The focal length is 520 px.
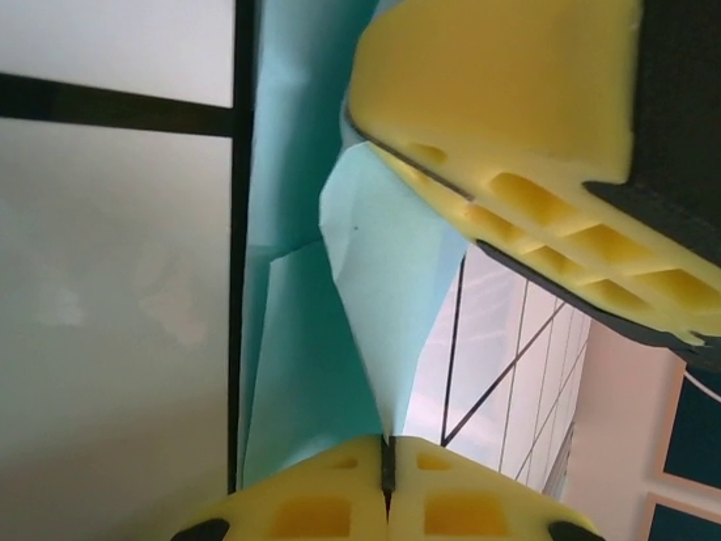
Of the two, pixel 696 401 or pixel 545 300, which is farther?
pixel 696 401

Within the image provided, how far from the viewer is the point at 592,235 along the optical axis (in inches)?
2.72

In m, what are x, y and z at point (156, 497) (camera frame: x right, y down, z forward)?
(-0.028, 0.031, 0.072)

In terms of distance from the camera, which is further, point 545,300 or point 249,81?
point 545,300

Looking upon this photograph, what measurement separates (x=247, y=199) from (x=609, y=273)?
53 mm

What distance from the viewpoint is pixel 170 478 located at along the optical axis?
0.242 ft

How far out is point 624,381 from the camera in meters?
0.62

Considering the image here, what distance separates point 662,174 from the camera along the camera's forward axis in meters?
0.05

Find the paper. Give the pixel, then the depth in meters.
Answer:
(298, 337), 0.094 meters

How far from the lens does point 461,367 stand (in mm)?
183

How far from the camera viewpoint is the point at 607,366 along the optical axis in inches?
24.80

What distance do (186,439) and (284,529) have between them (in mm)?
19

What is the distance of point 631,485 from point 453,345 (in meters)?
0.62

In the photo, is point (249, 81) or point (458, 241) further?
point (458, 241)

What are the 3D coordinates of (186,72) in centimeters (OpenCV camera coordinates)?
(-2.1, -2.4, 6.4)

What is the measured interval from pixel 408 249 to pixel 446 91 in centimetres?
3.7

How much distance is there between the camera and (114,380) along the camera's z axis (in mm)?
63

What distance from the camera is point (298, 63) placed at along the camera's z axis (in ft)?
0.27
